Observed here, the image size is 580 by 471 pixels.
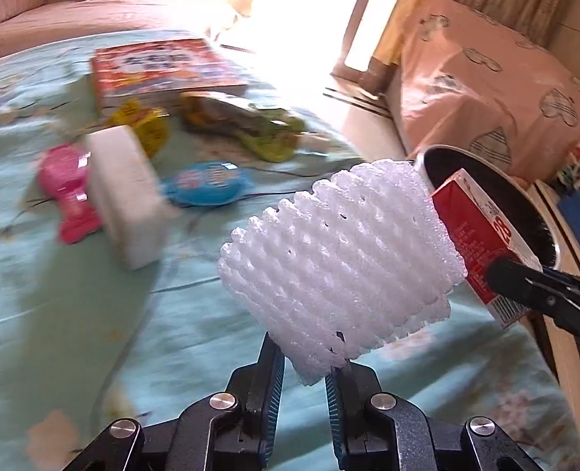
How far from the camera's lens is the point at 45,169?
0.20 meters

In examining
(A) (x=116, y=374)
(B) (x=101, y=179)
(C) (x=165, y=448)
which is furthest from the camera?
(B) (x=101, y=179)

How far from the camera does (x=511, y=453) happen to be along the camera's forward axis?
0.05 meters

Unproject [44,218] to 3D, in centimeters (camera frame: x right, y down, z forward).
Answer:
(-17.4, -1.5, 18.6)

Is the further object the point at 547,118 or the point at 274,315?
the point at 547,118

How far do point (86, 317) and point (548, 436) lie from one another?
32.5 centimetres

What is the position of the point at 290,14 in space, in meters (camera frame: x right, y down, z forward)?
(-0.015, -2.285, 2.828)

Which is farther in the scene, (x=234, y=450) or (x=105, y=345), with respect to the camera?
(x=105, y=345)

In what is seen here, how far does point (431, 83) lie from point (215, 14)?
1.13 m

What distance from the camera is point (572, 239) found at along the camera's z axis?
82.6 centimetres

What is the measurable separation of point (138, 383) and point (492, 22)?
7.072ft

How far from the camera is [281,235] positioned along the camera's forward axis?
0.314ft

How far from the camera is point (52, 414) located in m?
0.11

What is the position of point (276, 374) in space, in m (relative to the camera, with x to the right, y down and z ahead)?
(-0.004, 0.041, 0.091)

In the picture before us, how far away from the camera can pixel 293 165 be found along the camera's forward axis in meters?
0.29

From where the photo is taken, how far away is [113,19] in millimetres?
974

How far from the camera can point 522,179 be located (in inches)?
44.54

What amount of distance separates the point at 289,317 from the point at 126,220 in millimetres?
103

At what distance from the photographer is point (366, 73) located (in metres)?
1.92

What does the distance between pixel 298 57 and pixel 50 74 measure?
2272mm

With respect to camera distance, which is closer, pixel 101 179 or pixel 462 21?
pixel 101 179

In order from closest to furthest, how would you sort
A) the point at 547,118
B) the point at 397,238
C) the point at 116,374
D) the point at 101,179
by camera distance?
1. the point at 397,238
2. the point at 116,374
3. the point at 101,179
4. the point at 547,118

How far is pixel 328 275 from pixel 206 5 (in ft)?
6.07
